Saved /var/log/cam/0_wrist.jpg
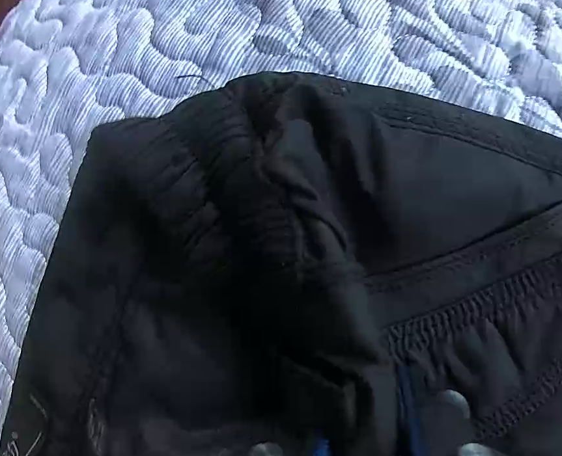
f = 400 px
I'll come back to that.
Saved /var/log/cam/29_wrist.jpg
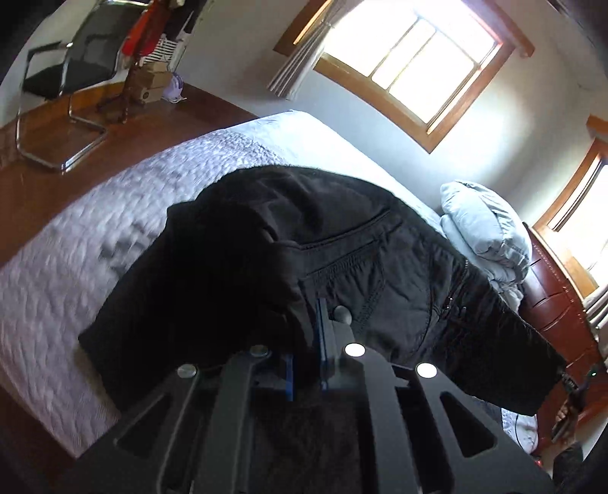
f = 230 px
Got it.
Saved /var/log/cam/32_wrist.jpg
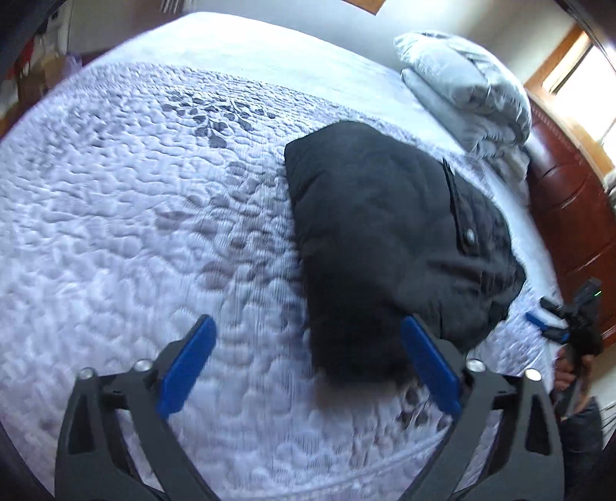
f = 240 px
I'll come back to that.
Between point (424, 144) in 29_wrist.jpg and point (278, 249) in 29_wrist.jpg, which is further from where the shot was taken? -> Point (424, 144) in 29_wrist.jpg.
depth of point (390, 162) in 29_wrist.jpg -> 204.5 cm.
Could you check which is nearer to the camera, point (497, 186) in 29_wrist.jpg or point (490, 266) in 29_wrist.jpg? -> Point (490, 266) in 29_wrist.jpg.
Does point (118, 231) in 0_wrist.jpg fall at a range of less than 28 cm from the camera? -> Yep.
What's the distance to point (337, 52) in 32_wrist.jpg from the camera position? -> 85.6 cm.
